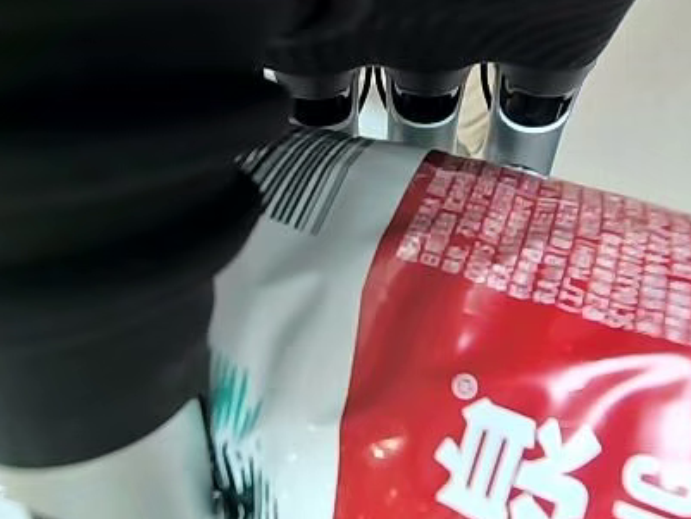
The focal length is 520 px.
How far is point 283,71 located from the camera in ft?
0.276

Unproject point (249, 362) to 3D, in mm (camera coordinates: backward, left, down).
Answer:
(-80, 14, 15)

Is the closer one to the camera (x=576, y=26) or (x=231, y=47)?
(x=231, y=47)

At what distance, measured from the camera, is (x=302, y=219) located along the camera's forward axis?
89 mm

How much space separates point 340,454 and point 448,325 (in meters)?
0.024

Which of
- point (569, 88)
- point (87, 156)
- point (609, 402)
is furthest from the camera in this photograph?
point (569, 88)

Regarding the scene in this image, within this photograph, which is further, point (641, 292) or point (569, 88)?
point (569, 88)

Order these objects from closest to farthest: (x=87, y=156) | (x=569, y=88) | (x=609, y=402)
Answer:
1. (x=87, y=156)
2. (x=609, y=402)
3. (x=569, y=88)

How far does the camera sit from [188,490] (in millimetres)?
77

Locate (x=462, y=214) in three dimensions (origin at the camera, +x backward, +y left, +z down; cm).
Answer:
(-8.1, -1.9, -0.7)

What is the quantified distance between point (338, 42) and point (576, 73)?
4.9cm

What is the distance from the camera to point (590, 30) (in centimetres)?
7.3

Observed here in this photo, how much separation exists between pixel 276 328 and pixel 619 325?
5.1 centimetres

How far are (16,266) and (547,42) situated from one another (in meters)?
0.074

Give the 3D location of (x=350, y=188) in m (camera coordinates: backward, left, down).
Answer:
(-0.091, -0.001, -0.012)

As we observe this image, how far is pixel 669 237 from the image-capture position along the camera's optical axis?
8.1cm

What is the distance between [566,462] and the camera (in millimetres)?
68

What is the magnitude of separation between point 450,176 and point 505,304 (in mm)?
25

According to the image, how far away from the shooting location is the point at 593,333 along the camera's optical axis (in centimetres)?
7.2

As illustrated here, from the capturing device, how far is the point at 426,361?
75mm

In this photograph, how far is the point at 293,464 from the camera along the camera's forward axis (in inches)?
2.99
